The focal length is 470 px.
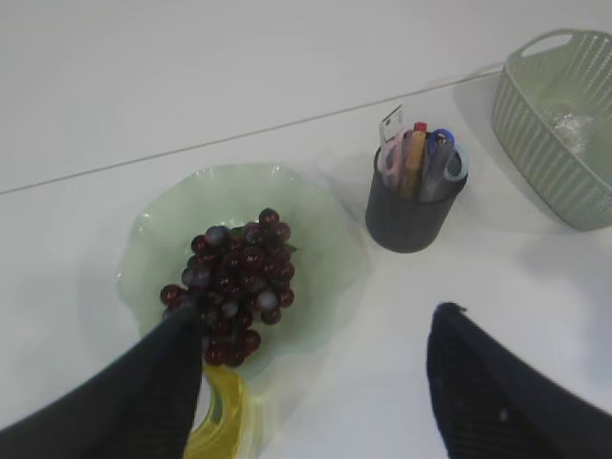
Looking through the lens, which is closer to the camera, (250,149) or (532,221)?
(532,221)

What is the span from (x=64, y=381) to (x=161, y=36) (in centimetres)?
46.4

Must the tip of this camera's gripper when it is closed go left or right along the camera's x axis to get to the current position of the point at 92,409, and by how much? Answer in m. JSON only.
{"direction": "left", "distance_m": 0.035}

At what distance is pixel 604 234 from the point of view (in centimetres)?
49.9

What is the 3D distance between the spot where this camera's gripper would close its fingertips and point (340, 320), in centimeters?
34.5

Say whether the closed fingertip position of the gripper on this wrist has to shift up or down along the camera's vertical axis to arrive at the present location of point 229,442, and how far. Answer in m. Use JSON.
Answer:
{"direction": "down", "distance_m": 0.107}

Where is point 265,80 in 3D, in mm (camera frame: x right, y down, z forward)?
(-54, -175, 620)

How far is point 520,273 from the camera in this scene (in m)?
0.48

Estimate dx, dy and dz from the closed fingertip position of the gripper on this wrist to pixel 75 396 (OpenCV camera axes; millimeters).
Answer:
(-40, -2, -43)

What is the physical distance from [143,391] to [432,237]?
0.43m

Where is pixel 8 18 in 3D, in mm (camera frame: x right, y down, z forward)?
(-435, -285, 690)

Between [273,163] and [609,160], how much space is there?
387mm

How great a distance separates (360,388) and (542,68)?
41.8 cm

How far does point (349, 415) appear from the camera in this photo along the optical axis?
41.4cm

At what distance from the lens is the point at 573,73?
57.0 cm

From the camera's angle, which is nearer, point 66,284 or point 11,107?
point 66,284

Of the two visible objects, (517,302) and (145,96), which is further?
(145,96)

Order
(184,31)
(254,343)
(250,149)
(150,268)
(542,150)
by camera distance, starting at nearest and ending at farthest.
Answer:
(254,343) < (150,268) < (542,150) < (250,149) < (184,31)

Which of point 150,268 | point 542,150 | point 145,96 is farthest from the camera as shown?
point 145,96

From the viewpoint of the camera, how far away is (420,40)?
2.146 ft

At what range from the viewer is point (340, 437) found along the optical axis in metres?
0.41

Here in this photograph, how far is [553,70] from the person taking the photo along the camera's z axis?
56.3cm

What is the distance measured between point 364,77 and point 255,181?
0.24 metres

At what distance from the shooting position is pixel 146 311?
0.41 m

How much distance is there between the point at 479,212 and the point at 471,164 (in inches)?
2.55

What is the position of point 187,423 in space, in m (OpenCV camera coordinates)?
(-0.027, 0.048, 0.109)

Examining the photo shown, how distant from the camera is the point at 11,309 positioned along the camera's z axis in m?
0.47
